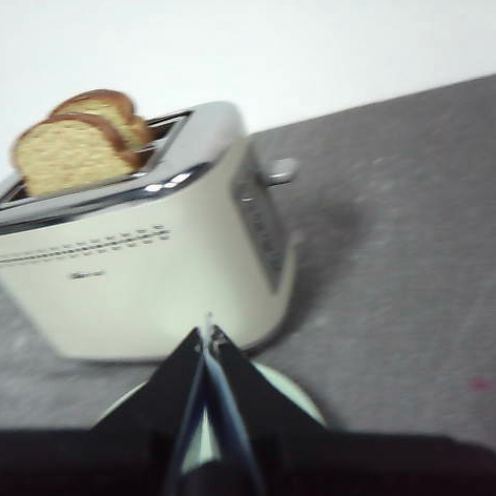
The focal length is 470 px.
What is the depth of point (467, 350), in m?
0.34
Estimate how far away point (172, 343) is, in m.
0.40
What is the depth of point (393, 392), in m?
0.33
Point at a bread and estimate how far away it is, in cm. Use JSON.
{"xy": [67, 155], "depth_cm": 35.7}
